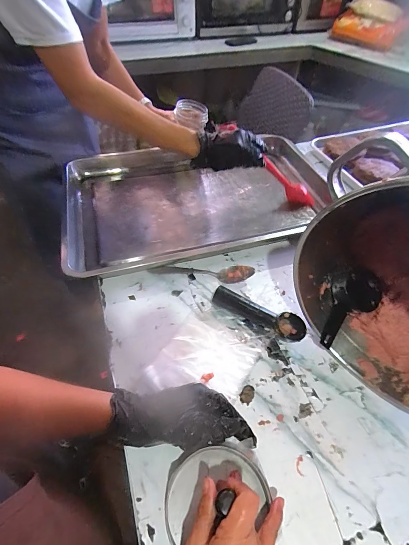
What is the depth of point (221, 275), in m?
0.532
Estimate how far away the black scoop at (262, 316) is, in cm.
48.6
